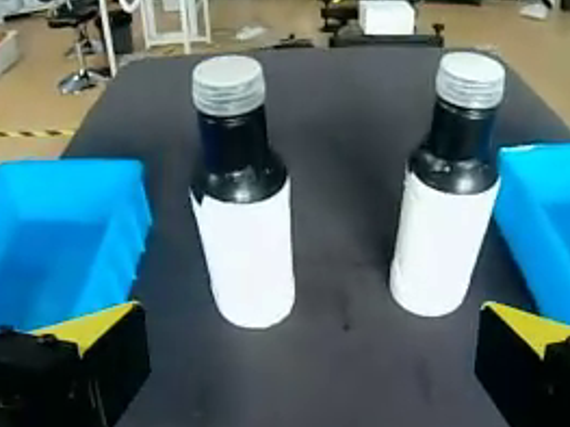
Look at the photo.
(1) Of the two, the cap seen at (230, 83) and the bottle seen at (451, 170), which one is farther back?
Solution: The bottle.
(2) Can you estimate how wide the cap seen at (230, 83) actually is? [cm]
Solution: Around 3.7 centimetres.
(3) Please work out how wide the bottle seen at (451, 170) is. [cm]
Solution: Around 5.8 centimetres.
(4) How far does the bottle seen at (451, 170) sit from the cap seen at (230, 83)? [cm]
Solution: Around 13.9 centimetres.
